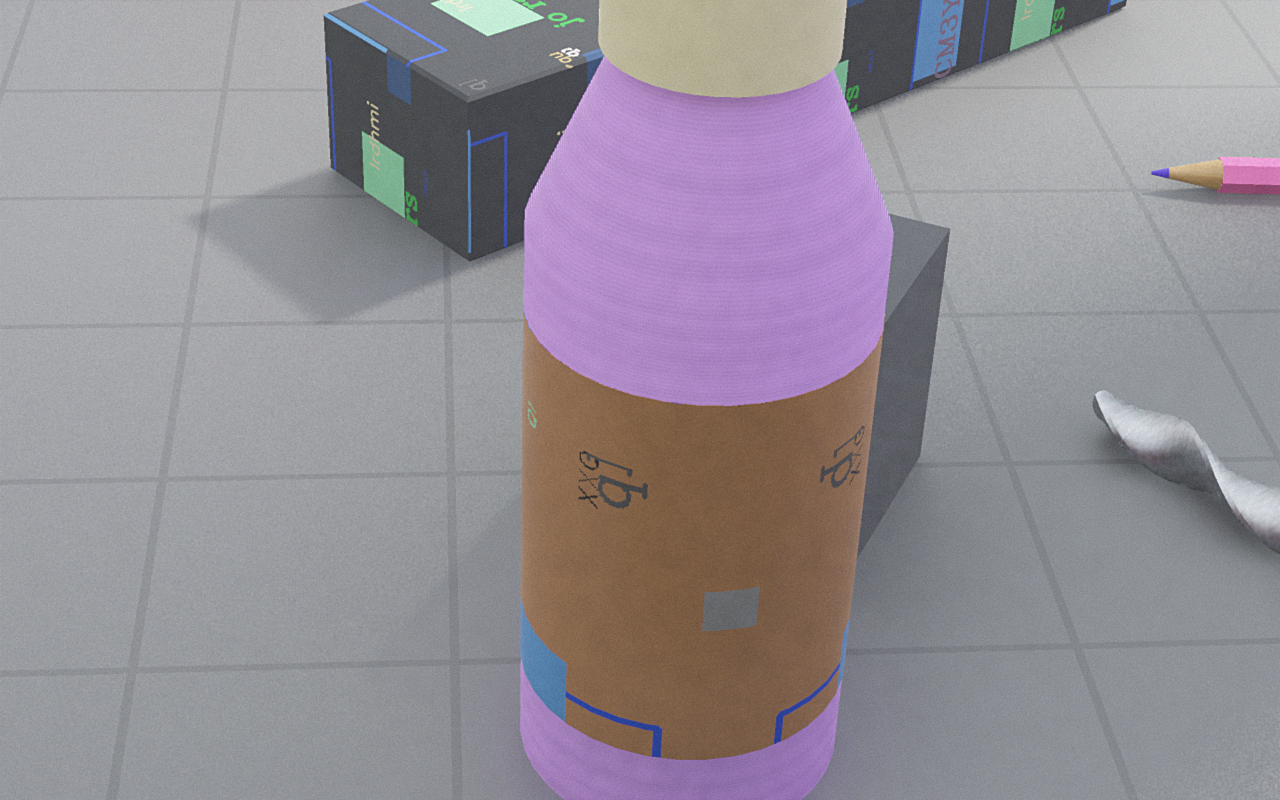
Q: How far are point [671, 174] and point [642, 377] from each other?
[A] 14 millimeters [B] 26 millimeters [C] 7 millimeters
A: B
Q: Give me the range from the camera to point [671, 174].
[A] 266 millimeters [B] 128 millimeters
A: A
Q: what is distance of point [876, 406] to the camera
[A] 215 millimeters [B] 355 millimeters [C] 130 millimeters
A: B
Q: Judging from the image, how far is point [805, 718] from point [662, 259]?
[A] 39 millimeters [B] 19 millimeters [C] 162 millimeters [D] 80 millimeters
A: D
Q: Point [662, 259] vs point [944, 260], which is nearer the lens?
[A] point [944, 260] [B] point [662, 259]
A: B
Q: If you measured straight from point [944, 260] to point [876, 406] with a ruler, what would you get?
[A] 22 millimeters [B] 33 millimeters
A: B
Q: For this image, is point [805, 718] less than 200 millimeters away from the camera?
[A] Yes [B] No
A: B
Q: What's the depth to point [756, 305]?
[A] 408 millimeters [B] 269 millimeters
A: B
